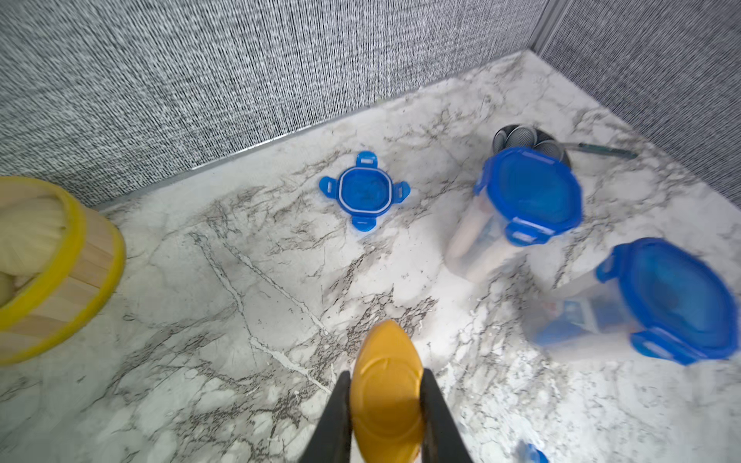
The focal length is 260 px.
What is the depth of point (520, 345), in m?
0.296
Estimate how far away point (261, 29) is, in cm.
30.9
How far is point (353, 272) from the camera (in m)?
0.309
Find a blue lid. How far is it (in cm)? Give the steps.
Pixel: (533, 190)
Endpoints: (501, 151), (560, 234)
Span in the image = sqrt((560 - 501)**2 + (234 - 151)**2) = 102 px
Actual span ~ 7.9 cm
Distance = focal length * actual span / span in the image = 260 * 7.9 / 102 = 20.1 cm
